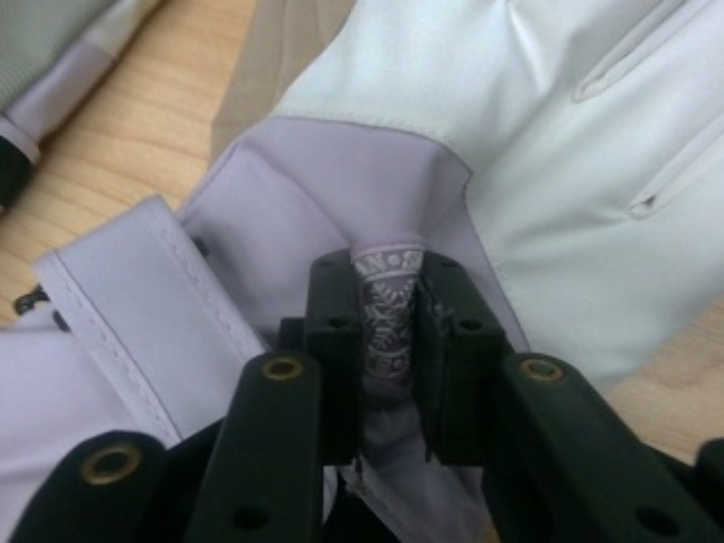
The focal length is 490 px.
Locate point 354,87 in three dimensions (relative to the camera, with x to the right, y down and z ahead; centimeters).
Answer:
(-0.2, -3.7, 9.8)

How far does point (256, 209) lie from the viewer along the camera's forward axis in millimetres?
104

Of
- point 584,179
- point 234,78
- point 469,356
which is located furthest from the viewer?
point 234,78

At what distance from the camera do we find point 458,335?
0.076 m

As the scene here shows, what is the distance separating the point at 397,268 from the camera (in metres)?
0.095

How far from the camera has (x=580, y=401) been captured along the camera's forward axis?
0.213ft

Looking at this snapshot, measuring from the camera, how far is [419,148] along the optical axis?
0.095 metres

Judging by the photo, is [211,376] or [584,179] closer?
[211,376]

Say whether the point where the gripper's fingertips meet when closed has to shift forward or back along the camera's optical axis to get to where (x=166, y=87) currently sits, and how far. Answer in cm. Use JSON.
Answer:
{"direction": "forward", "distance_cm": 5.2}

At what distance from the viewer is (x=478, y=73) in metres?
0.097

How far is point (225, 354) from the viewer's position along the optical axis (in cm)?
8.0

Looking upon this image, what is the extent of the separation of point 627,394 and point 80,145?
175 mm

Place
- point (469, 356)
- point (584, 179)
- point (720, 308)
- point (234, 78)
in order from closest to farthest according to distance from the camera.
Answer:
point (469, 356)
point (584, 179)
point (720, 308)
point (234, 78)

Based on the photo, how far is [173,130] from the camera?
0.518 ft

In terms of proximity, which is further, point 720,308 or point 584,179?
point 720,308

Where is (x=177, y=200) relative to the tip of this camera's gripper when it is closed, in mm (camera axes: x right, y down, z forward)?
(-59, -28, 35)

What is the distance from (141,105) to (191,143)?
0.083 ft

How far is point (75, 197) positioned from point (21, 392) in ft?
0.250

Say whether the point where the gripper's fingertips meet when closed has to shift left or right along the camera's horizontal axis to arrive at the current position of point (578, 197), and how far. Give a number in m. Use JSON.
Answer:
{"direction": "right", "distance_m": 0.044}

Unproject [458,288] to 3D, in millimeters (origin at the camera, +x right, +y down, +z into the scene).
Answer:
(17, 3, 88)

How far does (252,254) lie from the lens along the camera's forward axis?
102 millimetres

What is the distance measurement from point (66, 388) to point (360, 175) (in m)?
0.071

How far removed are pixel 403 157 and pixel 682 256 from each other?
0.062 metres

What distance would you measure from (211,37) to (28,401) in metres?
0.136

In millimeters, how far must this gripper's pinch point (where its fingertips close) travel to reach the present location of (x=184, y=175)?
79

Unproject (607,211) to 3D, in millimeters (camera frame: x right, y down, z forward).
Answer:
(53, -13, 109)
